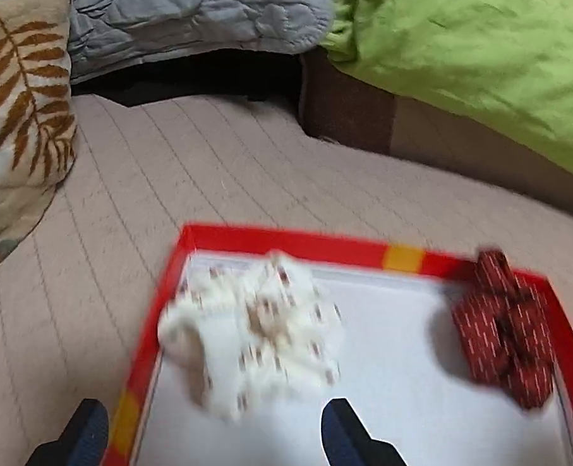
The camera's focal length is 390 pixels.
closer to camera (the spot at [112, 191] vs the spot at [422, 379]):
The spot at [422, 379]
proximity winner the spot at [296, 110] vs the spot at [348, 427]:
The spot at [348, 427]
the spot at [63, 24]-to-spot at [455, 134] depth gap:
0.130 metres
